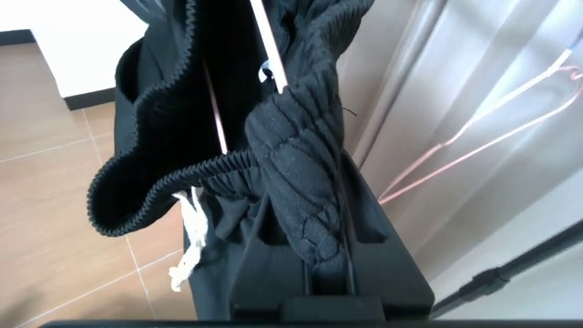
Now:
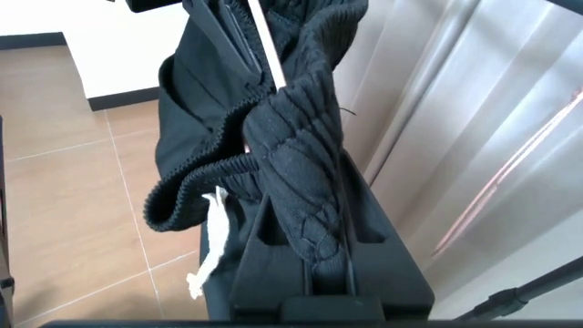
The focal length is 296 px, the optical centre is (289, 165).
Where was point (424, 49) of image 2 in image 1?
[404, 32]
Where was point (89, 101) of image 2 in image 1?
[66, 100]
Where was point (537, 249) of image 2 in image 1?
[520, 227]
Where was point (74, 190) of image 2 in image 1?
[54, 193]
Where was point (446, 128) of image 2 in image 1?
[431, 110]
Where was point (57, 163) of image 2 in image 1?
[35, 166]
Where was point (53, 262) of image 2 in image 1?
[36, 268]
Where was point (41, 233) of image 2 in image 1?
[22, 239]
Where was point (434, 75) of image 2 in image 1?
[414, 58]
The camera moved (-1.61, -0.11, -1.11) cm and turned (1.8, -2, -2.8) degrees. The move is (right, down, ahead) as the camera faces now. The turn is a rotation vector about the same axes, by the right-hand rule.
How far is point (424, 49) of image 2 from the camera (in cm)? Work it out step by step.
Same point in image 1: (404, 32)
Lens distortion: small
With the camera's turn undone = (404, 32) rotated by (-1.8, 2, 2.8) degrees = (421, 47)
Parallax in x = 421 - 424 = -3 px, too small to triangulate
Estimated depth ≈ 76.3 cm
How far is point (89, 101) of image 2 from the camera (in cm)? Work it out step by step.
Same point in image 1: (66, 100)
Lens distortion: small
With the camera's turn undone = (66, 100) rotated by (-1.8, 2, 2.8) degrees = (86, 101)
Parallax in x = 86 - 89 = -3 px, too small to triangulate
Estimated depth ≈ 168.3 cm
